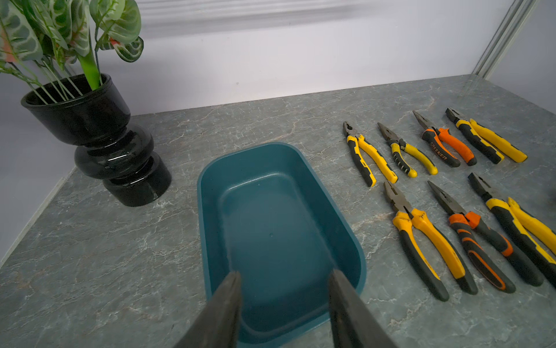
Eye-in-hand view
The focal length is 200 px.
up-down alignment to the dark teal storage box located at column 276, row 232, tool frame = down by 12 centimeters
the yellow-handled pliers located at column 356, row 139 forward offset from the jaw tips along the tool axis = 33 centimeters
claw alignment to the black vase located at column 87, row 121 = left by 24 centimeters / up by 3 centimeters
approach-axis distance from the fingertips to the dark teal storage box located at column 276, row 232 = 16 centimeters
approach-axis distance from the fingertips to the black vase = 19 centimeters
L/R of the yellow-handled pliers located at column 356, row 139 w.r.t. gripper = right
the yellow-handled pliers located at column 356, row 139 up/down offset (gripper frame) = down by 4 centimeters
